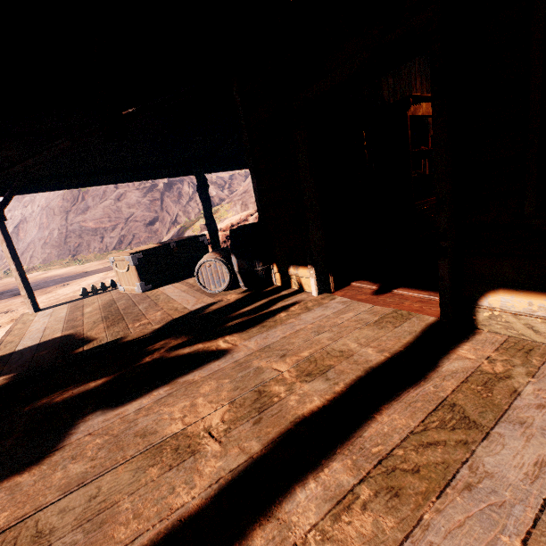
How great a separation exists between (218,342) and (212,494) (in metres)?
1.66

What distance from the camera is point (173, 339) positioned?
3264 mm

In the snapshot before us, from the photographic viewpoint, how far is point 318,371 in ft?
7.05

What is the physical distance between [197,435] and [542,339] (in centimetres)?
240

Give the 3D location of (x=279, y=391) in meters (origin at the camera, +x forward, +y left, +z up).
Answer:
(2.01, -0.05, -0.84)

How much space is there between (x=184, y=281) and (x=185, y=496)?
523cm

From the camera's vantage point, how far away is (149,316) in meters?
4.29

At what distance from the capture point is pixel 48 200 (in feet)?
141

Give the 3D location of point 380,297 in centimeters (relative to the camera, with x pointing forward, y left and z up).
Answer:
(338, -127, -29)

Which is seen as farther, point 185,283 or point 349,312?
point 185,283

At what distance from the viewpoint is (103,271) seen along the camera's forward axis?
1858cm

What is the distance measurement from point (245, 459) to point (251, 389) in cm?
58

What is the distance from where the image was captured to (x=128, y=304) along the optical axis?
520 centimetres

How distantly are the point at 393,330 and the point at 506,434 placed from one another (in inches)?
46.3

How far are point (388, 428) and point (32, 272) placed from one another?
115 ft

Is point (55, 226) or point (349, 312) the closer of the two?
point (349, 312)

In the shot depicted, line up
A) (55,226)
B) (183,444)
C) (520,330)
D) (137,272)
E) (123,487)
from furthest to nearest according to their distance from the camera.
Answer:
(55,226), (137,272), (520,330), (183,444), (123,487)

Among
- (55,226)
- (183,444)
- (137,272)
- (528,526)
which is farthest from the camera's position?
(55,226)

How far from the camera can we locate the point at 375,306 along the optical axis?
10.3 feet

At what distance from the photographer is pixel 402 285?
11.8 feet

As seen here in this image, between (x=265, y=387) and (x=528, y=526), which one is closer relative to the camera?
(x=528, y=526)

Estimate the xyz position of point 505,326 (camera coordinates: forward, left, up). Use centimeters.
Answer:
(214, -174, -41)

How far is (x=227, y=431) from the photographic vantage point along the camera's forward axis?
1.73 m
